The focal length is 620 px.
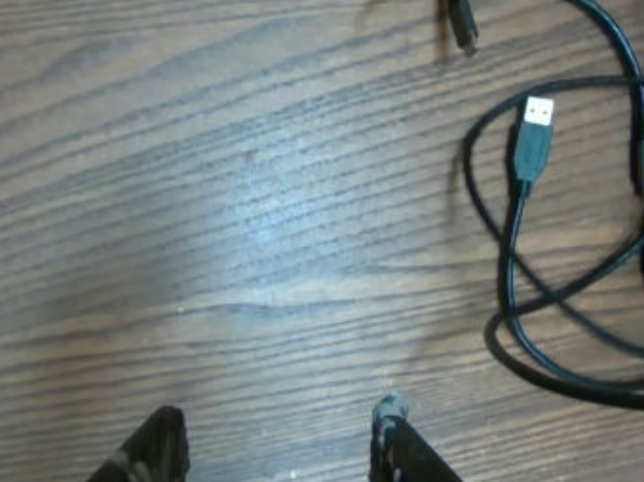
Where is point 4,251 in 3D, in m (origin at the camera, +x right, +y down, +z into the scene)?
(-0.132, 0.004, 0.248)

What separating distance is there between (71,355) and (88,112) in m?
0.103

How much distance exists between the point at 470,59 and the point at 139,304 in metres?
0.192

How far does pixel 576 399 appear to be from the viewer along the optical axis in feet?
0.988

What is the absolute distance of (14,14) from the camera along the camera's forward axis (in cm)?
25.4

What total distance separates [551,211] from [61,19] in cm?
24.2

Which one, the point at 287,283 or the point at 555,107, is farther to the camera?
the point at 555,107

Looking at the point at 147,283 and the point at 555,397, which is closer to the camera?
the point at 147,283

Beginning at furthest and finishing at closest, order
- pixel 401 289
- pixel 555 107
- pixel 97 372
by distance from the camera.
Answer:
pixel 555 107 → pixel 401 289 → pixel 97 372

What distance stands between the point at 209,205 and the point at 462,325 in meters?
0.128

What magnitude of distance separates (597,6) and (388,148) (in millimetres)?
134

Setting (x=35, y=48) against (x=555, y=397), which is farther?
(x=555, y=397)

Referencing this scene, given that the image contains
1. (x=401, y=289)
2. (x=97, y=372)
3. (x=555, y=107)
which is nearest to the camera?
(x=97, y=372)

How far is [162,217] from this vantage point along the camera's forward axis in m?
0.263

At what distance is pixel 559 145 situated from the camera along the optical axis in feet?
1.007

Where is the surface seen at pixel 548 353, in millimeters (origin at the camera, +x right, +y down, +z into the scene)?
(107, 53, 299)

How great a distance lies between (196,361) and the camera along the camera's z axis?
0.864ft

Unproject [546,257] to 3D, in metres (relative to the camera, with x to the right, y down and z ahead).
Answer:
(0.107, 0.008, 0.302)

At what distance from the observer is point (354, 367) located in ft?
0.913

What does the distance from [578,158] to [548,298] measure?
7.1cm

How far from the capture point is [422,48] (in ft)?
0.966

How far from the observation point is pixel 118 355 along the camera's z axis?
25.6 centimetres

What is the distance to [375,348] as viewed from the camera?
0.281 meters
